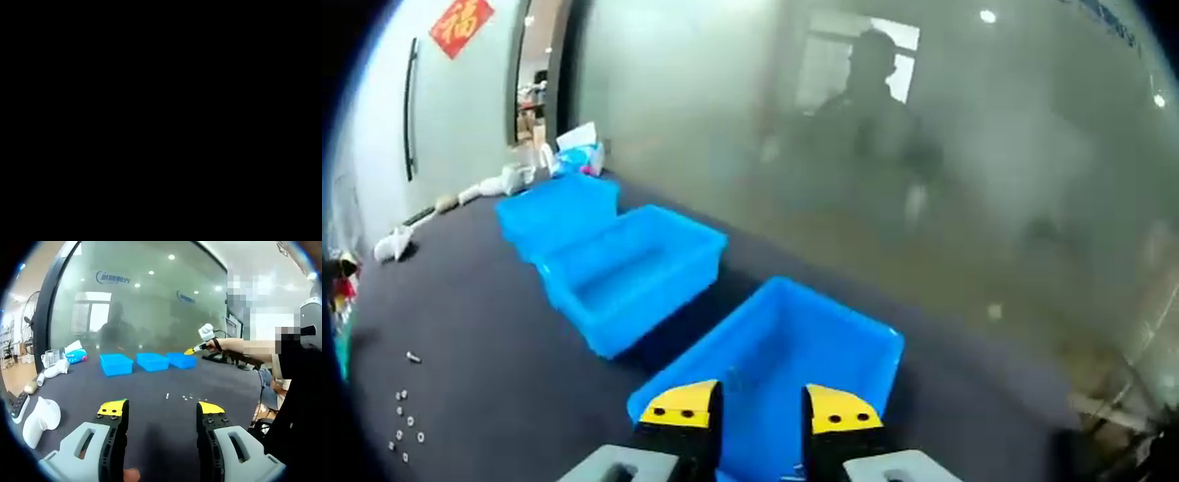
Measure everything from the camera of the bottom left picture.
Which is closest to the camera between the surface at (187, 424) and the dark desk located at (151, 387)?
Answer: surface at (187, 424)
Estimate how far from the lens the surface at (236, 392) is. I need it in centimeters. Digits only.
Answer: 31.0
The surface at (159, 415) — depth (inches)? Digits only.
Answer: 8.0
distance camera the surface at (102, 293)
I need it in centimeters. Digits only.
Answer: 48.4
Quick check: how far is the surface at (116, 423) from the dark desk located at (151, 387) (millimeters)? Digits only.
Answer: 270
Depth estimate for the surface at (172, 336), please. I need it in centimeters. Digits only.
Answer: 85.2
